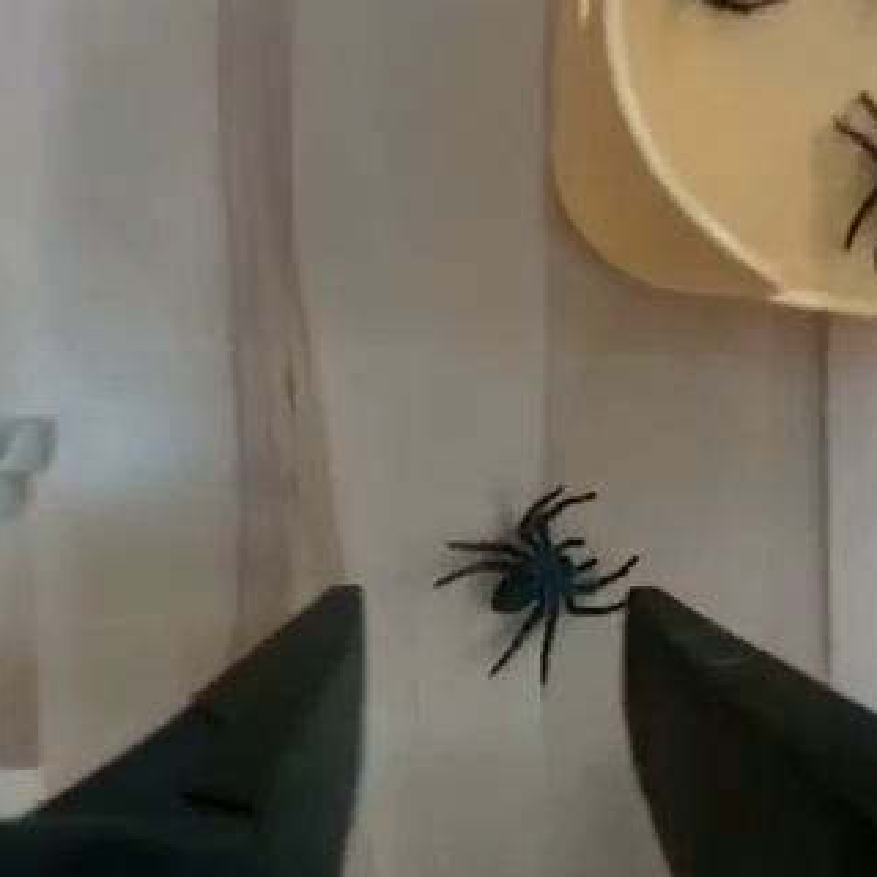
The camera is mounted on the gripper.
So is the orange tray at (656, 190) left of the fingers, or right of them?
Right.

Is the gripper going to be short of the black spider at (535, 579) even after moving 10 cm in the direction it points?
No.

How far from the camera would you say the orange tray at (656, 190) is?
Approximately 10.3 cm.

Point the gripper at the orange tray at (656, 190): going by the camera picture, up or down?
Up.

